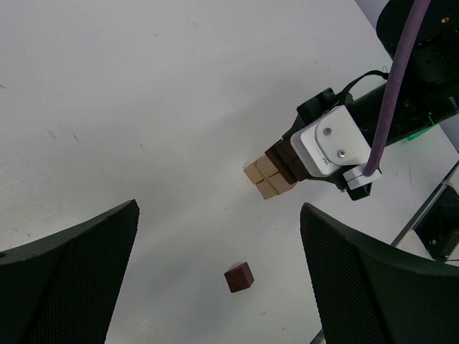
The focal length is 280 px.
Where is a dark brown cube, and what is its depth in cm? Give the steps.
Location: (239, 277)
Endpoints: (227, 282), (251, 273)
Apparent span = sqrt((251 - 227)**2 + (282 - 273)**2) = 26 px
Actual span ~ 3.7 cm
Distance = focal length * actual span / apparent span = 280 * 3.7 / 26 = 39.8 cm
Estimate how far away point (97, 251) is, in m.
0.105
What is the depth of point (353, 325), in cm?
8.4
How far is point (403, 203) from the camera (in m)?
0.598
